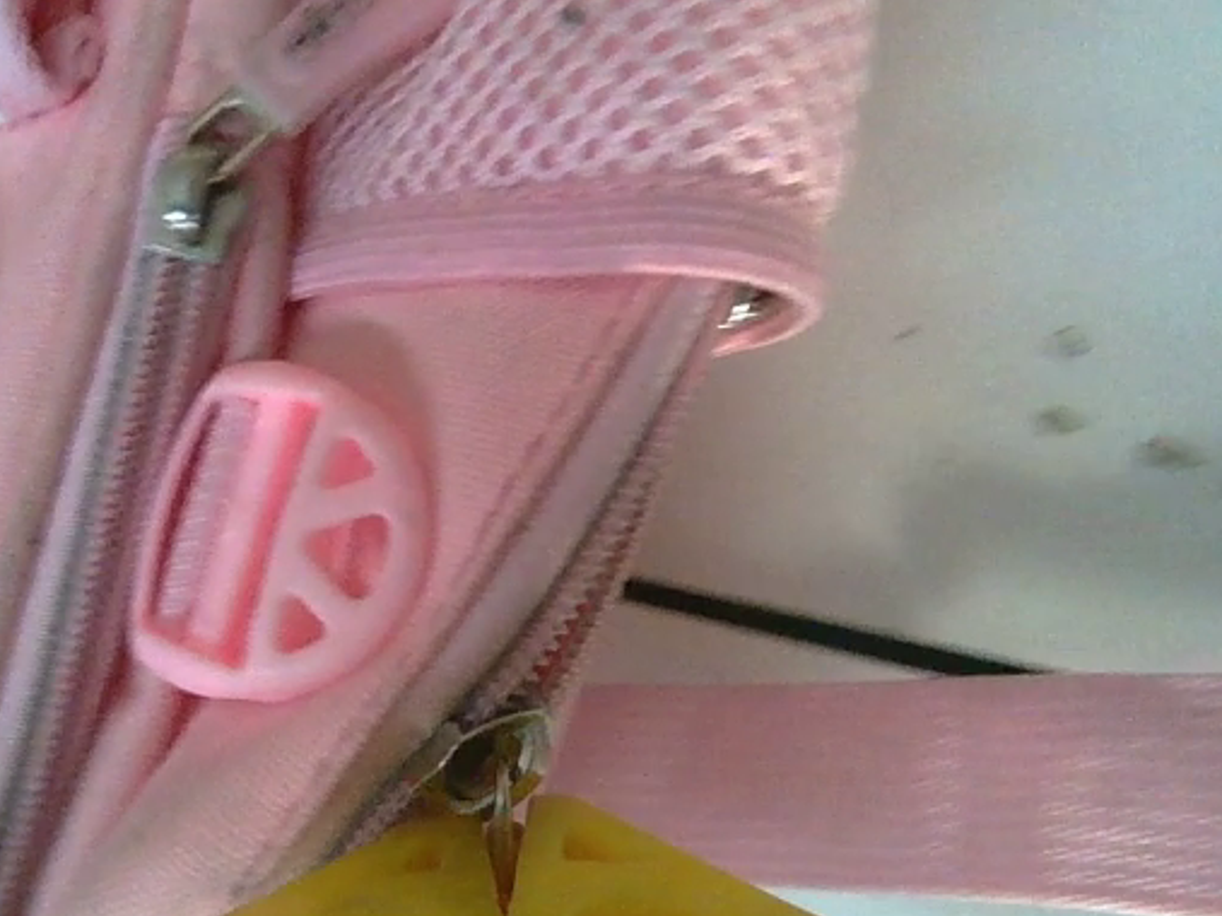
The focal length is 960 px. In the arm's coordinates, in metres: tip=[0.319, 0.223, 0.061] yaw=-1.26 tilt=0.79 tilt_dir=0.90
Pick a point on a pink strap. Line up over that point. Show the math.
Pink strap: pixel (914, 789)
Spot straight below the gripper: (628, 813)
Gap right in the picture ≈ 0.034 m
Gap up in the picture ≈ 0.004 m
Picture right, in the arm's axes = (cos(yaw), sin(yaw)) = (cos(-1.26), sin(-1.26)) = (0.306, -0.952)
Picture up, in the arm's axes = (-sin(yaw), cos(yaw)) = (0.952, 0.306)
Move = gap right × picture right + gap up × picture up = 0.034 × (0.306, -0.952) + 0.004 × (0.952, 0.306) = (0.014, -0.031) m
New position = tip + move = (0.319, 0.223) + (0.014, -0.031) = (0.333, 0.192) m
Length of the move = √(0.014² + (-0.031)²) = 0.034 m
Lined up before moving (within 0.02 m)? 0.034 ≥ 0.02, so no
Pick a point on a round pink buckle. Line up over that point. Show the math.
Round pink buckle: pixel (273, 533)
Spot straight below the gripper: (628, 813)
Gap right in the picture ≈ -0.014 m
Gap up in the picture ≈ 0.032 m
Picture right, in the arm's axes = (cos(yaw), sin(yaw)) = (cos(-1.26), sin(-1.26)) = (0.306, -0.952)
Picture up, in the arm's axes = (-sin(yaw), cos(yaw)) = (0.952, 0.306)
Move = gap right × picture right + gap up × picture up = -0.014 × (0.306, -0.952) + 0.032 × (0.952, 0.306) = (0.026, 0.023) m
New position = tip + move = (0.319, 0.223) + (0.026, 0.023) = (0.345, 0.246) m
Length of the move = √(0.026² + 0.023²) = 0.035 m
Lined up before moving (within 0.02 m)? 0.035 ≥ 0.02, so no
